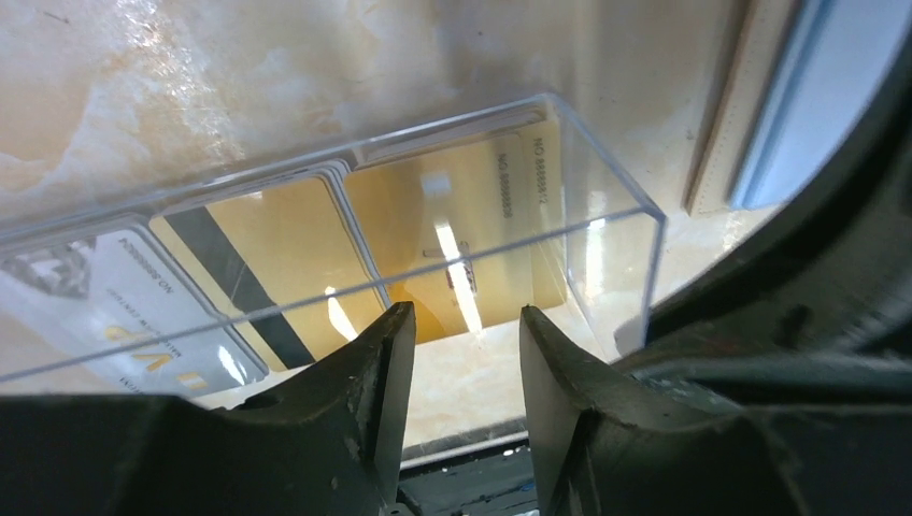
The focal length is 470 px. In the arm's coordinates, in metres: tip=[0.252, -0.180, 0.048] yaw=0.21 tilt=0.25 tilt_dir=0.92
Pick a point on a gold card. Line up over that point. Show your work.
Gold card: at (441, 201)
Spot straight below the gripper: (450, 268)
Gap right in the picture ≈ -0.003 m
Gap up in the picture ≈ 0.029 m
Picture right, in the arm's axes = (cos(yaw), sin(yaw)) = (cos(0.21), sin(0.21)) = (0.978, 0.208)
Picture up, in the arm's axes = (-sin(yaw), cos(yaw)) = (-0.208, 0.978)
Move = gap right * picture right + gap up * picture up = -0.003 * (0.978, 0.208) + 0.029 * (-0.208, 0.978) = (-0.009, 0.028) m
Target = tip + move = (0.252, -0.180) + (-0.009, 0.028) = (0.243, -0.152) m
Distance to move = sqrt((-0.009)^2 + 0.028^2) = 0.029 m
Already lined up (within 0.02 m)? 0.029 >= 0.02, so no
